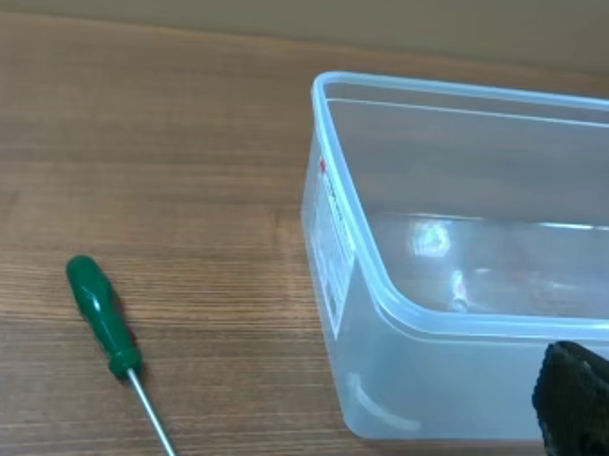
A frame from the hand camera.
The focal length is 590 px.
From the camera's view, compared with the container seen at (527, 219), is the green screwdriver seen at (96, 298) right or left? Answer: left
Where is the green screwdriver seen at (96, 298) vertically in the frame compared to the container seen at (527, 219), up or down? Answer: down
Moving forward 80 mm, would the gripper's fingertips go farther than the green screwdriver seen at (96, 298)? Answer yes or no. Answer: no
